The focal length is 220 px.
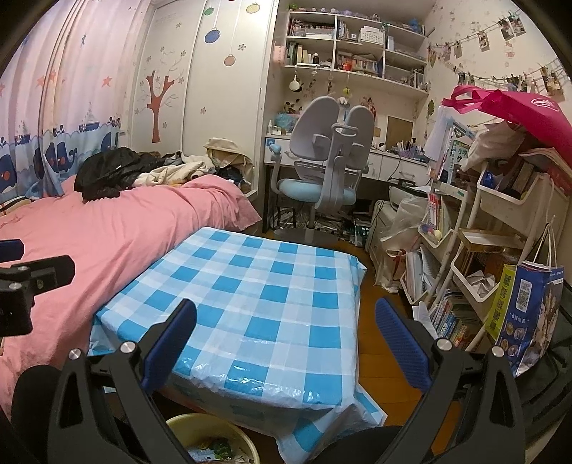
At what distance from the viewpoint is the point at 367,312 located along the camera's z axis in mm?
1052

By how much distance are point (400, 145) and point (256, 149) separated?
1.197m

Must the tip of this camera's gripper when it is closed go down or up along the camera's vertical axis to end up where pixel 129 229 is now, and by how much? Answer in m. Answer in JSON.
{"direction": "up", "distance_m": 0.067}

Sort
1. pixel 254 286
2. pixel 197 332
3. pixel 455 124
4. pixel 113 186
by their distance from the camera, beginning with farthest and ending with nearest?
pixel 113 186
pixel 455 124
pixel 254 286
pixel 197 332

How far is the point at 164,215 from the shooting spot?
2.184ft

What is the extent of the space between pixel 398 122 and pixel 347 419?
212.2 centimetres

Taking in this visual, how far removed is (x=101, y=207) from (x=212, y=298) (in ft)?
2.544

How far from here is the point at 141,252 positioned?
47.7 centimetres

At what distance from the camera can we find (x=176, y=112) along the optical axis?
1361mm

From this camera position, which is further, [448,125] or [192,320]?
[448,125]

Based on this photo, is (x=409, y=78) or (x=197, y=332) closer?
(x=197, y=332)

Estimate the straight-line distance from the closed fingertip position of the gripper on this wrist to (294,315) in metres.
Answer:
0.306

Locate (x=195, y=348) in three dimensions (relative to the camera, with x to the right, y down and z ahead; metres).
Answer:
(-0.147, 0.178, 0.305)

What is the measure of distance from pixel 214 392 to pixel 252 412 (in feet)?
0.242

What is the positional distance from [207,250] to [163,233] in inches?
5.80

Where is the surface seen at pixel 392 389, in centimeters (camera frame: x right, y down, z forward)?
(41.6, 58.4, 63.4)

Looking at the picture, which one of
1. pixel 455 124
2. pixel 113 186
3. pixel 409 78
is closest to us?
pixel 455 124

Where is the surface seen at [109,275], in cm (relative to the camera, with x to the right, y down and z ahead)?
(-38.7, 7.8, 36.5)

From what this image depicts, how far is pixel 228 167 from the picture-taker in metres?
1.356

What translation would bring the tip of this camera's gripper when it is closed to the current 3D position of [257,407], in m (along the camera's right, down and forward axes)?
(-0.043, 0.213, 0.126)

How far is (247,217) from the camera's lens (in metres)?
1.086

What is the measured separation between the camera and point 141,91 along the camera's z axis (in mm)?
1294

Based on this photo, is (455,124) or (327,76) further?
(327,76)

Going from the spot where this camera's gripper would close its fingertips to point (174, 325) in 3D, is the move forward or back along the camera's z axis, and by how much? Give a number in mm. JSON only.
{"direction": "back", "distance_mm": 44}

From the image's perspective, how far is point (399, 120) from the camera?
1.595 meters

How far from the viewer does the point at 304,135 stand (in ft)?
2.910

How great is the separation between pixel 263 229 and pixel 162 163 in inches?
35.14
